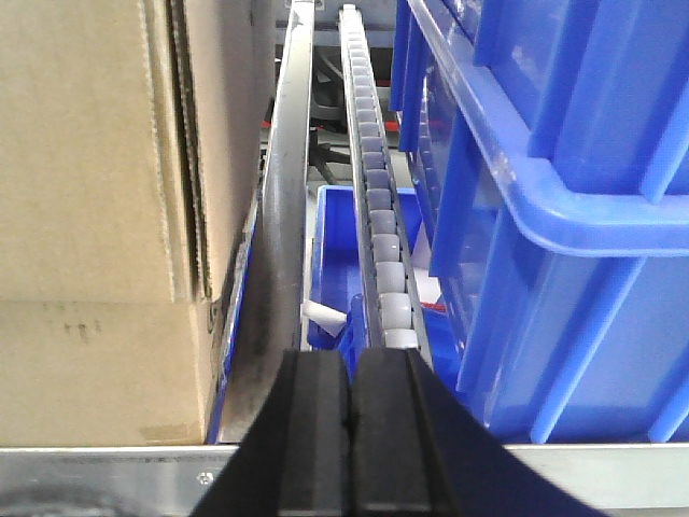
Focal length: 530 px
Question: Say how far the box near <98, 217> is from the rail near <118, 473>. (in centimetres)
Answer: About 16.5 centimetres, straight-line.

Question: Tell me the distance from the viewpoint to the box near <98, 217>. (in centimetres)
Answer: That's 17.4 centimetres.

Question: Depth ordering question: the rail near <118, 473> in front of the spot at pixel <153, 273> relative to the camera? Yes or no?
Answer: no

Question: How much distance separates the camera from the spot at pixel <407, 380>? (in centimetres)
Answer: Maybe 9.8 centimetres.

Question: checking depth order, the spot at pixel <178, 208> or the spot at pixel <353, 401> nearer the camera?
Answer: The spot at pixel <353, 401> is closest.

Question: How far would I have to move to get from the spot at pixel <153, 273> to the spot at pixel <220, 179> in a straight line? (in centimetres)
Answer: Roughly 5.2 centimetres in a straight line.

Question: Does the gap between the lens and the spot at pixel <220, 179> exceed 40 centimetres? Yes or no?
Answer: no

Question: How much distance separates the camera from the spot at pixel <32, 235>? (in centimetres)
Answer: About 17.7 centimetres.

